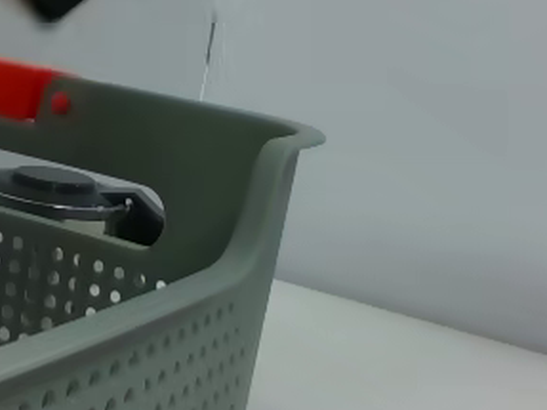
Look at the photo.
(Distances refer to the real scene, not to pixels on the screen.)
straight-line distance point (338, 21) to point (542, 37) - 0.157 m.
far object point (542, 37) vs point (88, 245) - Point (542, 37).
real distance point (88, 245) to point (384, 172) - 0.504 m.
